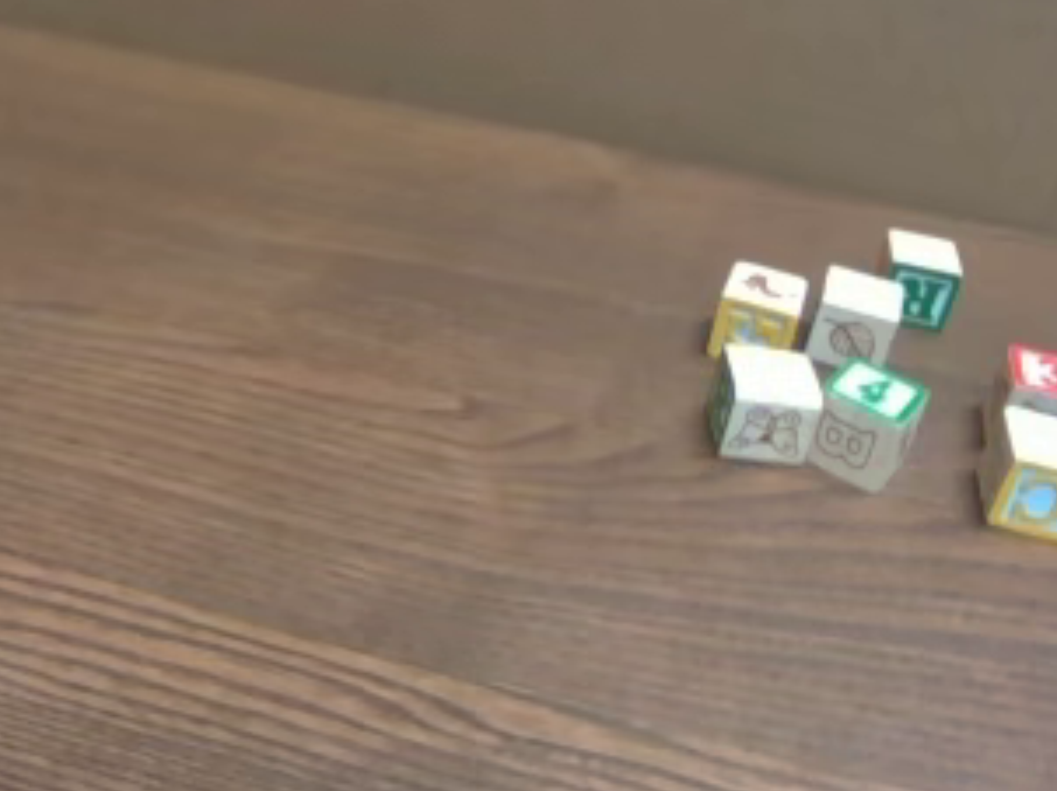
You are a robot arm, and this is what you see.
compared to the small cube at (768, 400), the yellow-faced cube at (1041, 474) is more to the right in this shot.
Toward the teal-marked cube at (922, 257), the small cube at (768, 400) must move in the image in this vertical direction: up.
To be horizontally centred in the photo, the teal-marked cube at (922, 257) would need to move left.
